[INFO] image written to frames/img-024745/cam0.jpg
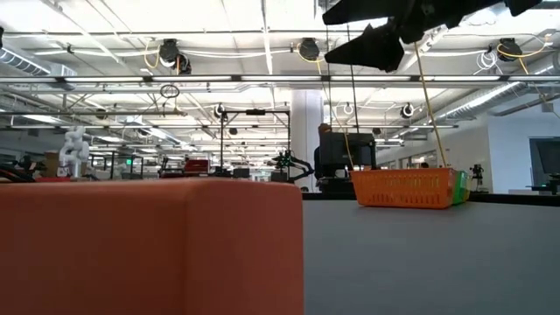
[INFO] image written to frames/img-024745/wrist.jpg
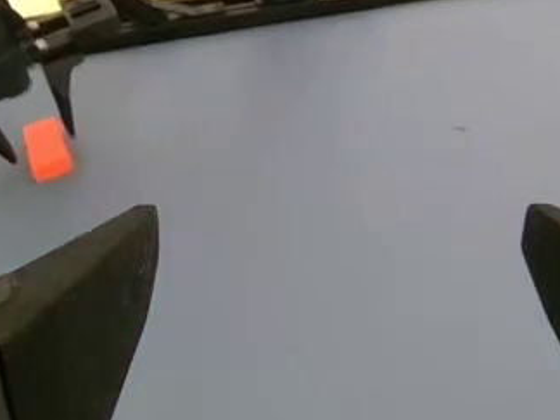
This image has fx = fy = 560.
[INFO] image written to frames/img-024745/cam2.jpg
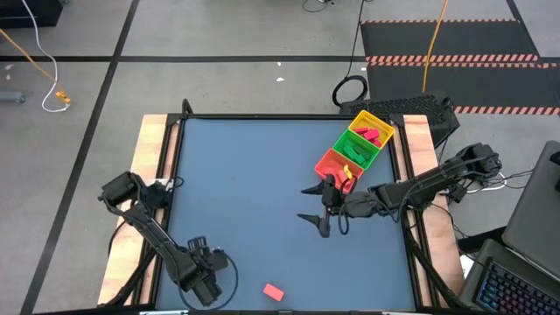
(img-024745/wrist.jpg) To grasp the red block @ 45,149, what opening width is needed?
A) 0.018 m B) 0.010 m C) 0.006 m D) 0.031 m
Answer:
D) 0.031 m
